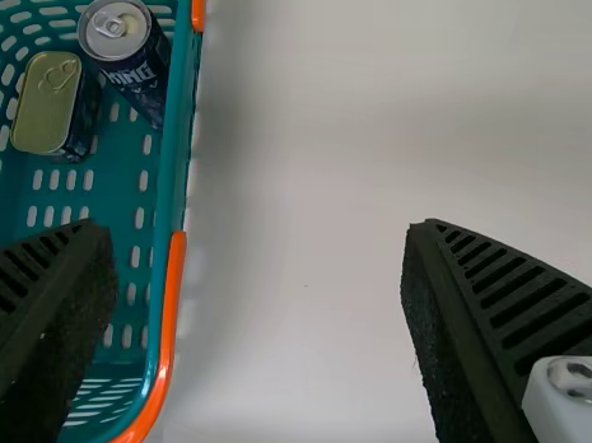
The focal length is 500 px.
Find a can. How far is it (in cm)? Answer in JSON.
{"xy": [121, 37], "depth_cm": 35.2}
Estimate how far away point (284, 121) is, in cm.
34.6
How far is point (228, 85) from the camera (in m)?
0.35
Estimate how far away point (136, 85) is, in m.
0.38
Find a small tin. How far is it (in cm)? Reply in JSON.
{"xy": [59, 99], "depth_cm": 45.7}
